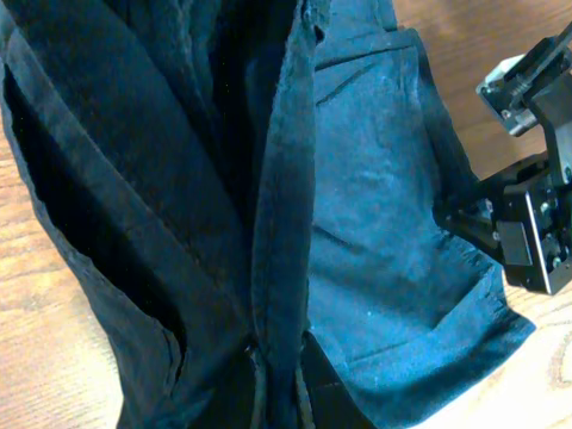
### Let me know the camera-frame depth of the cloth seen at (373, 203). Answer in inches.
11.7in.

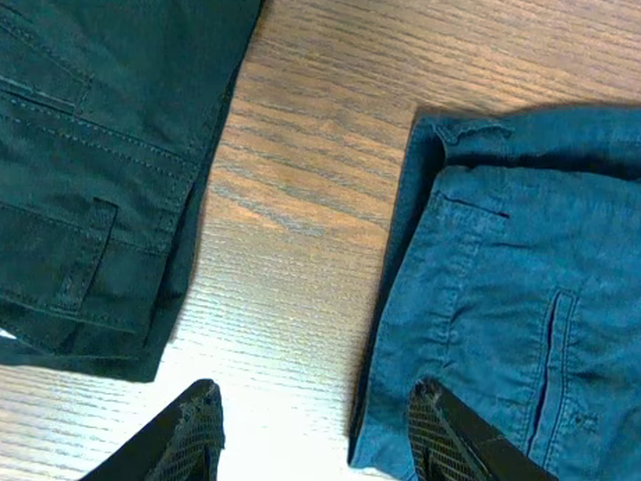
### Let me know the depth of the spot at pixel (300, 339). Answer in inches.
10.8in.

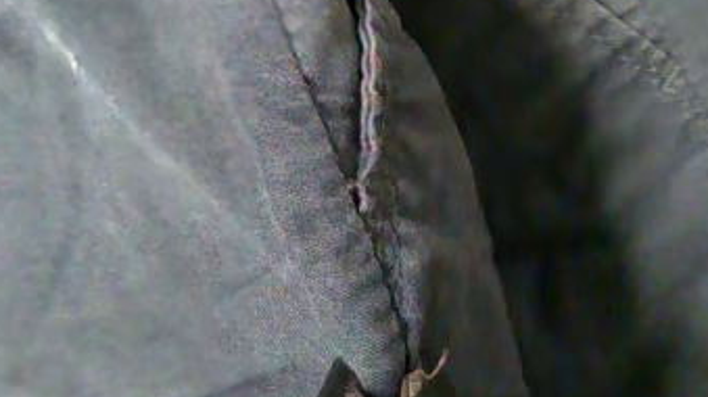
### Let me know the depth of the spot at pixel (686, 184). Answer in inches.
5.2in.

